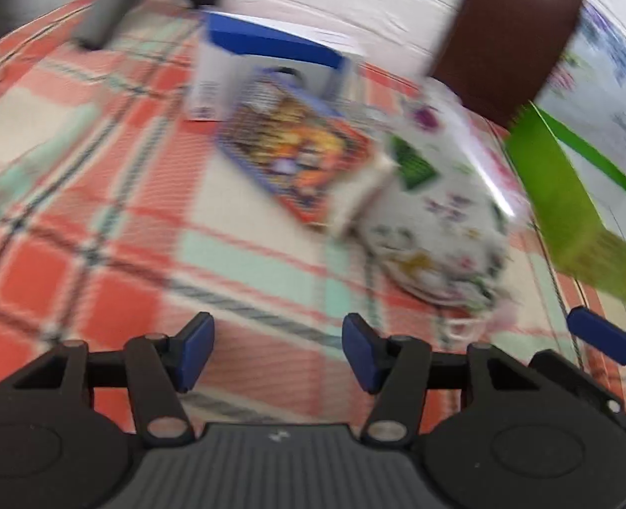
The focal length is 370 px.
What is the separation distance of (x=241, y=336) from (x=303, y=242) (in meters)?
0.07

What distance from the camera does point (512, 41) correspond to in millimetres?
392

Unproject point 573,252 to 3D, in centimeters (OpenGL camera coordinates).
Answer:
(24.3, -0.2, -28.4)

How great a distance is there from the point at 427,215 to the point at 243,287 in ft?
0.34

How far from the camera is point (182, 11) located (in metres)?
0.36

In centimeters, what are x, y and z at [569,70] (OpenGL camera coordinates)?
(38.4, 25.7, -39.8)

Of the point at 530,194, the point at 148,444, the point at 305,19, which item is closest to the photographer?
the point at 148,444

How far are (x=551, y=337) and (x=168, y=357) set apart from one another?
279 millimetres

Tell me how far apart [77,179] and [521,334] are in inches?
12.33

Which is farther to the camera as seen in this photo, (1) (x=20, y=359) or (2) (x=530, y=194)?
(2) (x=530, y=194)

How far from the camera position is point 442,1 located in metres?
0.38

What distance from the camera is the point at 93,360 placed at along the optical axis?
85 millimetres

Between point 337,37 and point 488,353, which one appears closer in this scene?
point 488,353

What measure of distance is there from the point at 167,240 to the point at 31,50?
0.27 meters

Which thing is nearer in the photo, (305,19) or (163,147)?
(163,147)

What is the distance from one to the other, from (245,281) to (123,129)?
14.1cm

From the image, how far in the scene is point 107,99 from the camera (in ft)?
0.77

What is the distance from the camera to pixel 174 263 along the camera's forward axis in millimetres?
178

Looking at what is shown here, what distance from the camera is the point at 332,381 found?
0.17 meters

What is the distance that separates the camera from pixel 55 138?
0.20m

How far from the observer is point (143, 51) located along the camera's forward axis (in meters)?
0.28

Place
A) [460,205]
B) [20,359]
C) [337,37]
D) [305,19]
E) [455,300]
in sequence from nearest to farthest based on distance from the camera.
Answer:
1. [20,359]
2. [460,205]
3. [455,300]
4. [337,37]
5. [305,19]

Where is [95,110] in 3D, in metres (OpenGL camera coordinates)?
(-0.158, 0.105, -0.224)
